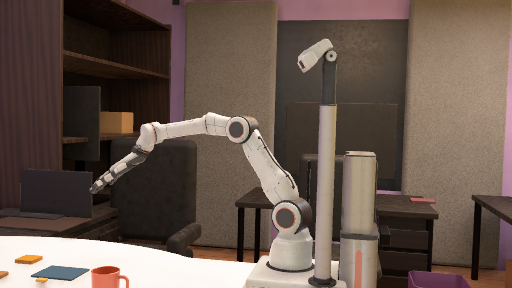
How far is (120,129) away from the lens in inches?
162.35

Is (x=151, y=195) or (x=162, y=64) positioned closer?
(x=151, y=195)

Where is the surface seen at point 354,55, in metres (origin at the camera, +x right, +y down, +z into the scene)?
(0.959, -0.861, 4.774)

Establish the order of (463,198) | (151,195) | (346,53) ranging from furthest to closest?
(346,53) > (463,198) > (151,195)

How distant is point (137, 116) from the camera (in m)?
4.778

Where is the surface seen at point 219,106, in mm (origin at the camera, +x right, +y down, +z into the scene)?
(-364, -374, 4890)

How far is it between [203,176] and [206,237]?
622 mm

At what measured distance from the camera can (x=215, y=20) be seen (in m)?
4.857

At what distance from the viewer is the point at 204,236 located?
4982 mm

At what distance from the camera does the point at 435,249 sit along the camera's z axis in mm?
4559

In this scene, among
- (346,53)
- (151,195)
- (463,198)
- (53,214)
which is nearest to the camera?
(53,214)

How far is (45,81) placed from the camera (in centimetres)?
296.0

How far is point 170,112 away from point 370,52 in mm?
2126

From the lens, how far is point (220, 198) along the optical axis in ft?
16.178

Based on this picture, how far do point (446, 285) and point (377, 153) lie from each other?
0.994m

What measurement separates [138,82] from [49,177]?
203.3 centimetres

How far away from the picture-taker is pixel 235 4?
4812 millimetres

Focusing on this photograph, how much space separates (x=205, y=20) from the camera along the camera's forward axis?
487.7 cm

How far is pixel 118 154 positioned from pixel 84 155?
9.68 inches

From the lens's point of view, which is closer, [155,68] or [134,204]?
[134,204]

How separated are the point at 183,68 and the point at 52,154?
2358 mm

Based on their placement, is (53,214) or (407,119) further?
(407,119)

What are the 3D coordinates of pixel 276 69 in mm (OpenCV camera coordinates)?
(206, -748, 4925)
